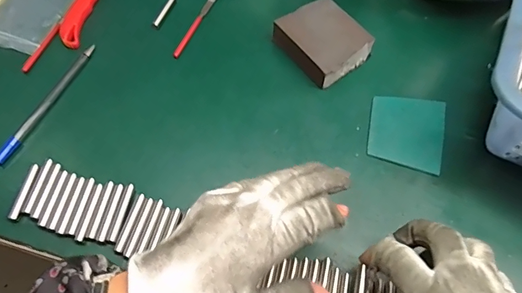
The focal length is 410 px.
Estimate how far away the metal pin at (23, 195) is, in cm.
32.7
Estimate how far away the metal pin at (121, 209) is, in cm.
32.2
